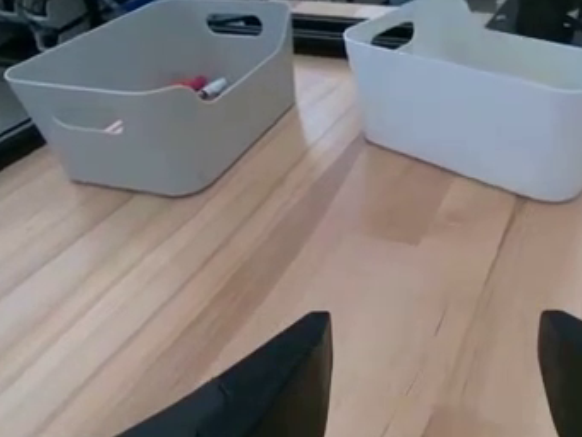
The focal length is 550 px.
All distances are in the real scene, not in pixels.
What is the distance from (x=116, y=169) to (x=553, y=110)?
11.68 inches

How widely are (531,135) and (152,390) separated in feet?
0.84

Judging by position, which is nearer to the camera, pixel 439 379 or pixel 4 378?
pixel 439 379

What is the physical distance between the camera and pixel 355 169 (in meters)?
0.41

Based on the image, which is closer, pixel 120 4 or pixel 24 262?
pixel 24 262

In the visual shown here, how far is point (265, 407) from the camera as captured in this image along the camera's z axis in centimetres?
6.8

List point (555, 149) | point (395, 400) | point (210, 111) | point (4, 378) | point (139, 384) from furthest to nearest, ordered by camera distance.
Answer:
1. point (210, 111)
2. point (555, 149)
3. point (4, 378)
4. point (139, 384)
5. point (395, 400)

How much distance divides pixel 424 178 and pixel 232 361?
7.57 inches

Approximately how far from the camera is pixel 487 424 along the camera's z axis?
0.23 meters

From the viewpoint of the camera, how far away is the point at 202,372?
0.28 meters

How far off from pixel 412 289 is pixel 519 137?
0.402 ft

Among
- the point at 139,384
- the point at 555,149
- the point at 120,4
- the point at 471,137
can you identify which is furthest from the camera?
the point at 120,4

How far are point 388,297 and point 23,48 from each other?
138.86 inches

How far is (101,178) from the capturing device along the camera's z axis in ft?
1.42

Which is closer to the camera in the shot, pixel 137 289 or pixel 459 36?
pixel 137 289

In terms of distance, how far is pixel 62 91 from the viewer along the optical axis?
15.35 inches

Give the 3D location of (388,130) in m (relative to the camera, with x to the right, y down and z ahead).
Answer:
(0.074, -0.066, 0.413)

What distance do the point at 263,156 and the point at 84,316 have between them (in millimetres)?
184

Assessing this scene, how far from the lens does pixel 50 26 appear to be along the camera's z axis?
119.48 inches

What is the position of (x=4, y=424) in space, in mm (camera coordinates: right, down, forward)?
(-129, 94, 274)

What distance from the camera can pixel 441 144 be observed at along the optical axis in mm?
381

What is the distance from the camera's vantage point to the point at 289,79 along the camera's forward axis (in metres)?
0.50

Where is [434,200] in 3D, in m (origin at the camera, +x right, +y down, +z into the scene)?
(0.097, -0.012, 0.366)
